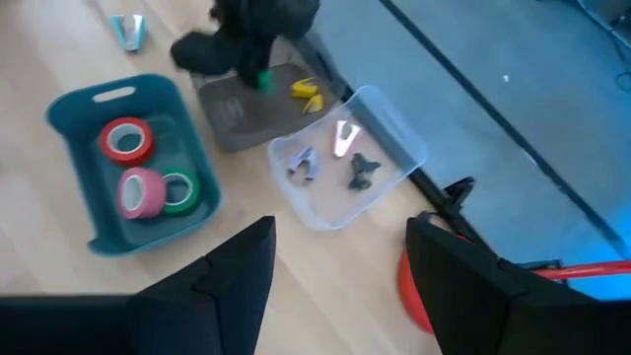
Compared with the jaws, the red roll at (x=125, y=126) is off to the left.
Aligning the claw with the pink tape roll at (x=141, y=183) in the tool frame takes 21.4cm to the left and 8.4cm down.
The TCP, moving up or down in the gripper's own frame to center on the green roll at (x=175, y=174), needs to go 8.7cm down.
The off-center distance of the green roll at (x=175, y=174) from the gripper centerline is 19.1cm to the left.
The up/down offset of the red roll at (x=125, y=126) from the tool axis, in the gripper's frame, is 3.0cm down.
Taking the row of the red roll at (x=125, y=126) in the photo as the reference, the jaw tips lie below it.
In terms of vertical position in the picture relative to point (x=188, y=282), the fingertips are further up.
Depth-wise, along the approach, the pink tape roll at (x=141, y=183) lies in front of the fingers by 25.3cm.
